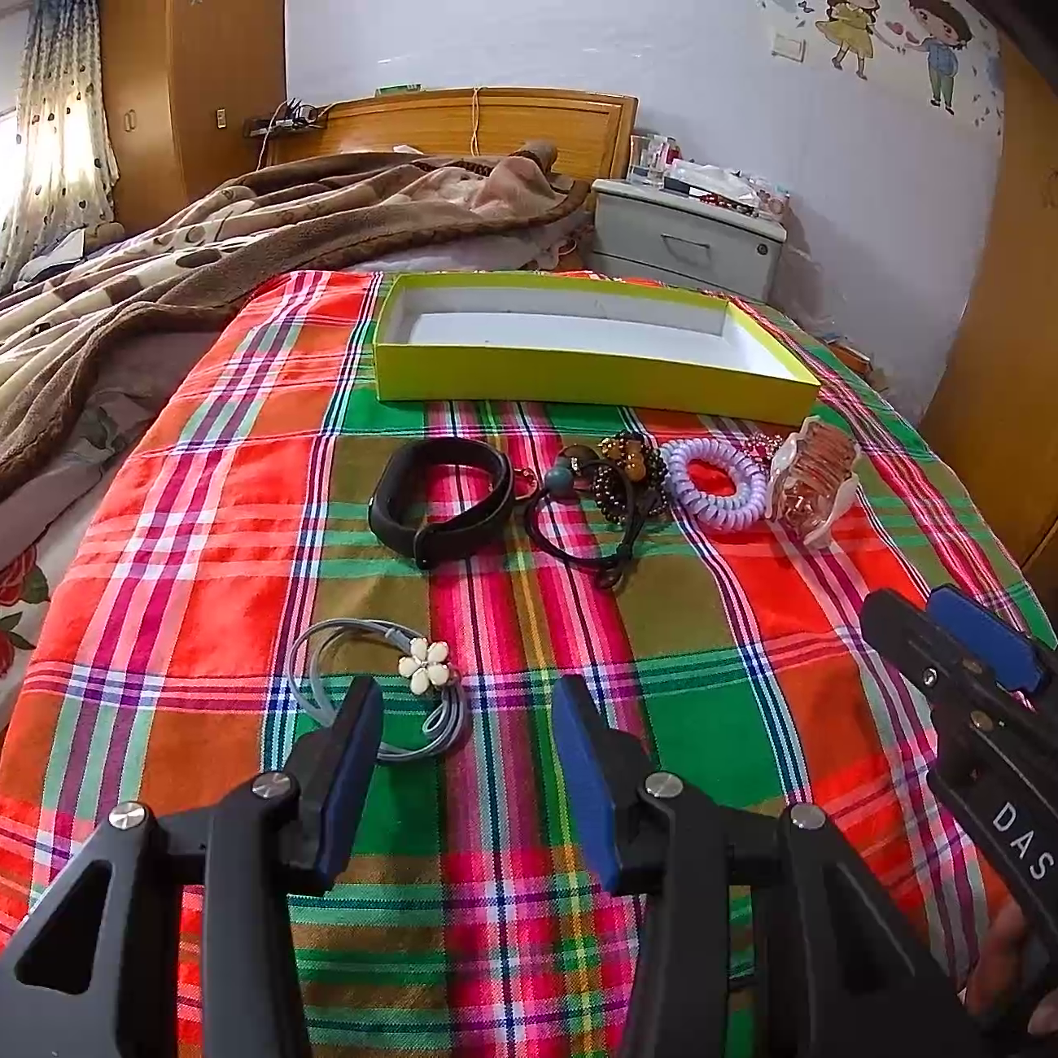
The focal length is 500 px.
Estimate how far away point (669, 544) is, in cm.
19.3
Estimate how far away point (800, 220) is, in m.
0.870
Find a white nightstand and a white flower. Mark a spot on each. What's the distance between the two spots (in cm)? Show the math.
White nightstand: pixel (650, 233), depth ≈ 79.3 cm
White flower: pixel (424, 666), depth ≈ 14.4 cm
Gap in the image plane ≈ 78.2 cm
Depth gap = 79.3 - 14.4 = 64.9 cm
Distance = √(gap in the image plane² + depth gap²) = √(78.2² + 64.9²) = 101.6 cm
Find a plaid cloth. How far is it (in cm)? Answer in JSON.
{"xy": [465, 931], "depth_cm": 10.2}
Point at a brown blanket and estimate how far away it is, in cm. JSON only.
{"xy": [406, 203], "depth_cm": 62.3}
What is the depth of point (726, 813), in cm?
7.1
